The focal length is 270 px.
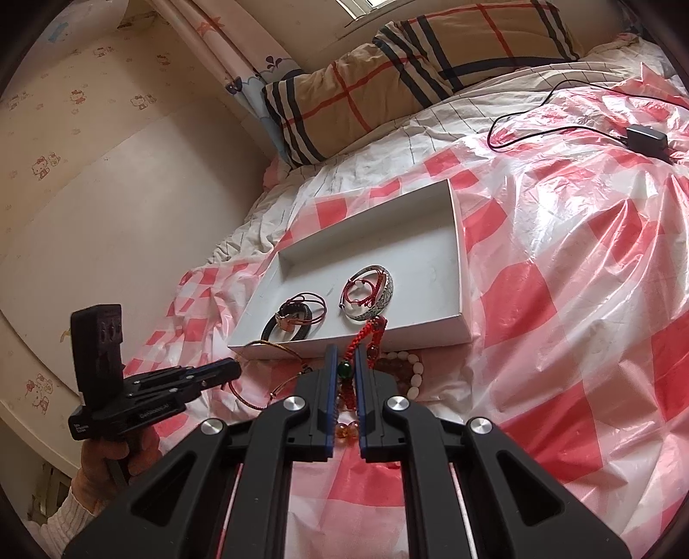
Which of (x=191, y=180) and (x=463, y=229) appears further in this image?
(x=191, y=180)

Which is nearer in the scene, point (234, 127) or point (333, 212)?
point (333, 212)

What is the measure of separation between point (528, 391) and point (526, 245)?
4.48 inches

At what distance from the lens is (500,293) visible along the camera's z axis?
169 mm

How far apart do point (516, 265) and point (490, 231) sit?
0.184 feet

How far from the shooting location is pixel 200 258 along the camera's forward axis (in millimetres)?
871

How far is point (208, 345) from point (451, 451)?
41.8 centimetres

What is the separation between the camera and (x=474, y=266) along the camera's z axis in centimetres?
20.8

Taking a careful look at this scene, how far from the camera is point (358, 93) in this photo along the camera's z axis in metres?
0.684

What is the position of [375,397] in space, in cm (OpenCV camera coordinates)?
(0.9, 3.5, 8.0)

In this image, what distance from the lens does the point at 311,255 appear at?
404 millimetres

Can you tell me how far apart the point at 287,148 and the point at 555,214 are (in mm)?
991

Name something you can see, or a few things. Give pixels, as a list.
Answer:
- red bracelet [366,336]

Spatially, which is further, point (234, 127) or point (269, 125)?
point (234, 127)

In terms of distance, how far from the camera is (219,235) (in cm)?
95.0

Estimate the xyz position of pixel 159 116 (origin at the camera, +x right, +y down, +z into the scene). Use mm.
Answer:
(-800, -736, 736)

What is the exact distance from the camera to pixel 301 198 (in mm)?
685

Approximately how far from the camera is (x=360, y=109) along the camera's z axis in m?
0.713
